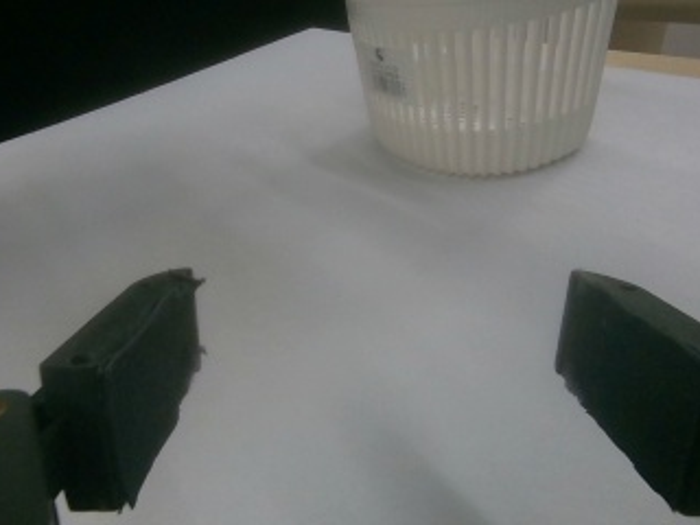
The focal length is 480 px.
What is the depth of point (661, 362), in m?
0.074
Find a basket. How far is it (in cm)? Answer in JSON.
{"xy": [482, 84], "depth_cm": 24.5}
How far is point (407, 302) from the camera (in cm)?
21.3
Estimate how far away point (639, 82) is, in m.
0.343
